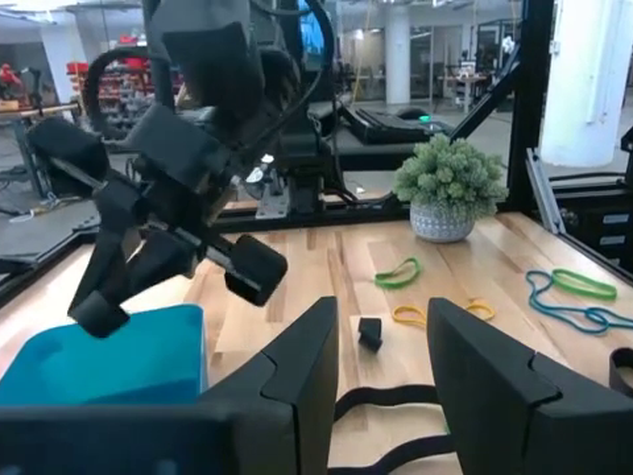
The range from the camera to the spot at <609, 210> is 0.69 m.
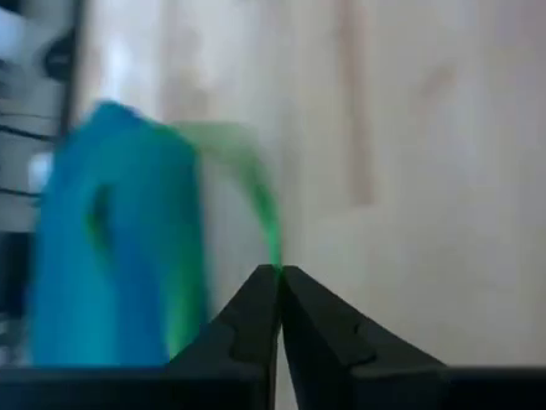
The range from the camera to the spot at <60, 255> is 0.29 m.
